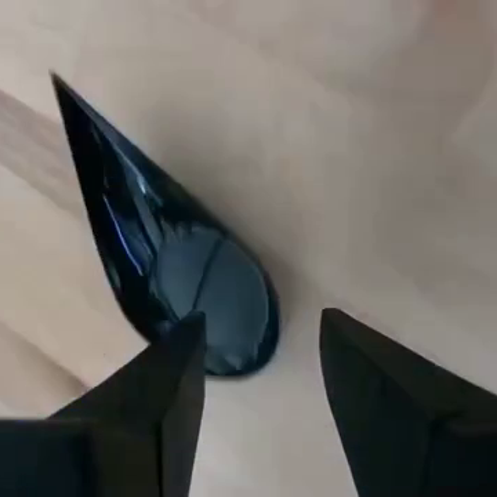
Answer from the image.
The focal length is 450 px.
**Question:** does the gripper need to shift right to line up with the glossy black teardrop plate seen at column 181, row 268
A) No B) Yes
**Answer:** A

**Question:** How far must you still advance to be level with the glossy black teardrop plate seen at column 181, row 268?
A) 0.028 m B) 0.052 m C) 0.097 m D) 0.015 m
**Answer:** A

